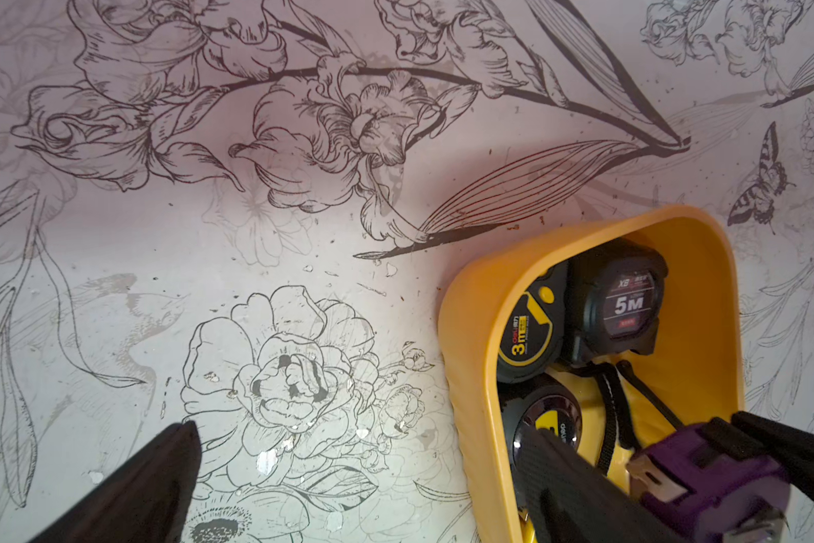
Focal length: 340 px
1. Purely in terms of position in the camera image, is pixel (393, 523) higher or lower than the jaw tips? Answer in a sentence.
In the camera image, pixel (393, 523) appears lower than the jaw tips.
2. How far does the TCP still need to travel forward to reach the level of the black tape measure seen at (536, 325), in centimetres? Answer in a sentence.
To be level with the black tape measure seen at (536, 325), the gripper must still advance 8.8 centimetres.
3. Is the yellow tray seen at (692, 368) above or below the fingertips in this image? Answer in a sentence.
The yellow tray seen at (692, 368) appears above the fingertips in the image.
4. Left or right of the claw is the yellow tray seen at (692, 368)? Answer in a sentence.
To bring the tool in line with the yellow tray, nudge it right.
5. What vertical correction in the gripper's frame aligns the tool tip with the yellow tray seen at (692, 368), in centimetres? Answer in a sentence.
The gripper's vertical error to the yellow tray seen at (692, 368), expressed in its own frame, is 6.9 centimetres down.
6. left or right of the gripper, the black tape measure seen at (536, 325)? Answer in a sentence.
To bring the tool in line with the black tape measure seen at (536, 325), nudge it right.
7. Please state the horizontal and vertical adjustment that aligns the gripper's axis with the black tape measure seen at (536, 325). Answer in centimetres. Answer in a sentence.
To line the gripper up with the black tape measure seen at (536, 325) in its own frame, it should move 9.4 centimetres right and 3.1 centimetres down.
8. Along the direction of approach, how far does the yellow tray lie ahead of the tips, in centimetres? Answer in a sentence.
The forward distance from the fingertips along the tool axis to the yellow tray is 9.7 centimetres.
